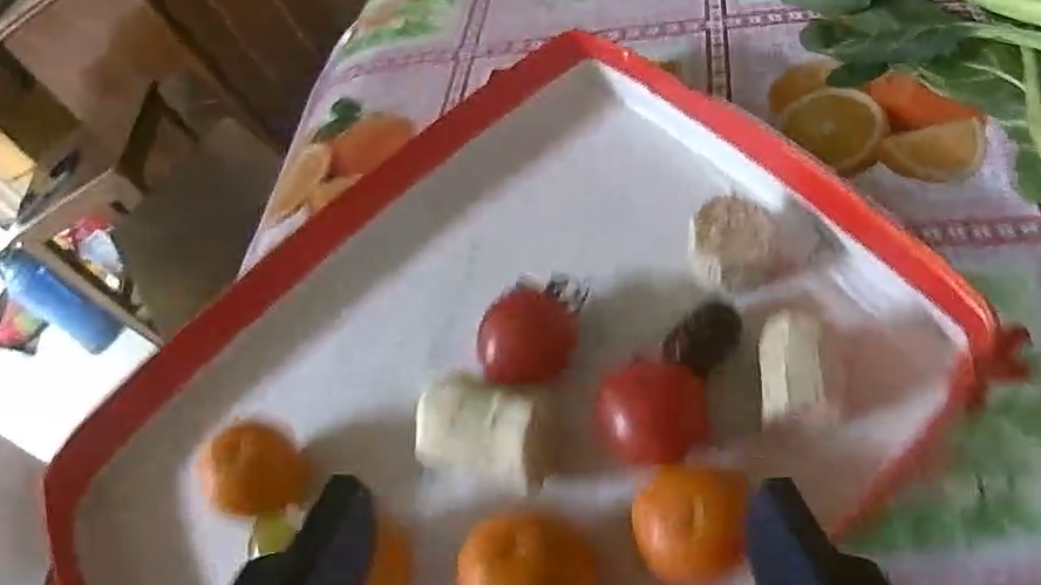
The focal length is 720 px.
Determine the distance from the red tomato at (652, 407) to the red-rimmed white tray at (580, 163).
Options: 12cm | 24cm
12cm
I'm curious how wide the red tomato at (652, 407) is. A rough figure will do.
3cm.
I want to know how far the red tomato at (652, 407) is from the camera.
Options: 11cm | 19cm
19cm
